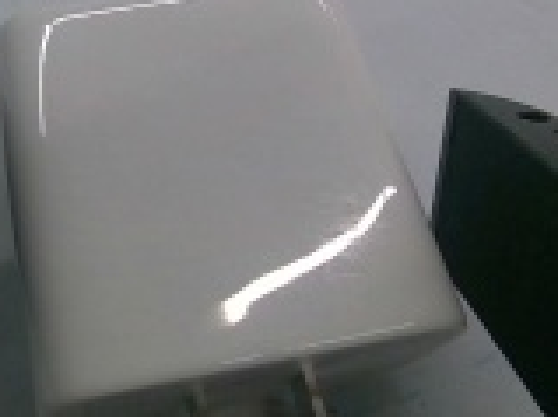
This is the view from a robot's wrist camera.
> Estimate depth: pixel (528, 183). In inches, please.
3.2 in
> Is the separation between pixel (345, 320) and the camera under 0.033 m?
no
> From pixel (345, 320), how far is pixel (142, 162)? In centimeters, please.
2.6 cm
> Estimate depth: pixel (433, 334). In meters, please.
0.082 m
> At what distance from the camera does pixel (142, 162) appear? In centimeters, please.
7.9 cm
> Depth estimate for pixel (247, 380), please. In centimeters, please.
7.7 cm
